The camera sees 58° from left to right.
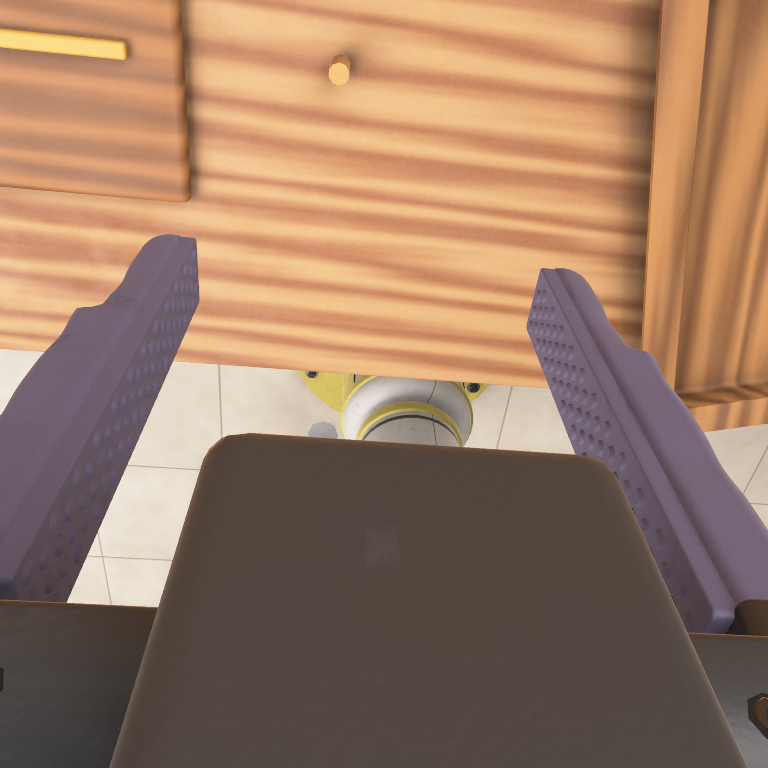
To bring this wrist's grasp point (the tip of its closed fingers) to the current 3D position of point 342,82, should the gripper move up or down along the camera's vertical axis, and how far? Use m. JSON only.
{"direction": "up", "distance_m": 0.148}

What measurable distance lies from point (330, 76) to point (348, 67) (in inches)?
0.50

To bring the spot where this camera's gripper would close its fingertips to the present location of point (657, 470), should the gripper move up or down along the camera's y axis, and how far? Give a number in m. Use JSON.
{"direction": "down", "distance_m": 0.037}

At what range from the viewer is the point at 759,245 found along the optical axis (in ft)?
1.577

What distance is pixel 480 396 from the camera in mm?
1434

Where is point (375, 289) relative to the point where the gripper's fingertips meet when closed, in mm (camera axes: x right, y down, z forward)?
(-2, -44, 331)

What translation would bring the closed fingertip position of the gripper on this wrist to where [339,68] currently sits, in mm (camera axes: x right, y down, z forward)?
(-21, -154, 221)

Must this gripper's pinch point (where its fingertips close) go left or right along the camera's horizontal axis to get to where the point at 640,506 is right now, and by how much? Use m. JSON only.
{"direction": "right", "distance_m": 0.042}

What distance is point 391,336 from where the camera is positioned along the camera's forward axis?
520 mm

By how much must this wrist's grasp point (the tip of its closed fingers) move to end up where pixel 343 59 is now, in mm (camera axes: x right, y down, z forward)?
(-20, -164, 232)

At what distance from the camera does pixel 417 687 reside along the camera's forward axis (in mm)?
35

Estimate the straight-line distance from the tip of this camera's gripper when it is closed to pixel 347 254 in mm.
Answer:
323

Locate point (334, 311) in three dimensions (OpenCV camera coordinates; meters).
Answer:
(-0.037, -0.054, 0.507)

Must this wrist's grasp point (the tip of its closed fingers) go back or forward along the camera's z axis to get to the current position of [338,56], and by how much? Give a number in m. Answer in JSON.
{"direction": "forward", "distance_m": 0.239}

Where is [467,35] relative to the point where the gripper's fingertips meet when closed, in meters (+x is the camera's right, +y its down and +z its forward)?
(0.053, -0.182, 0.240)

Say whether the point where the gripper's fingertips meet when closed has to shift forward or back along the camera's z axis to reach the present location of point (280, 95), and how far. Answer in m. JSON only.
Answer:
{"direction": "forward", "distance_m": 0.256}

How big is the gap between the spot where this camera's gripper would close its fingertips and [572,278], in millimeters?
48

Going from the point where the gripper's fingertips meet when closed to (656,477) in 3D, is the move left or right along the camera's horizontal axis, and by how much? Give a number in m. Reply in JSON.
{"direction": "right", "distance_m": 0.045}

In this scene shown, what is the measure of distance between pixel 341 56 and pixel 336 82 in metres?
0.025
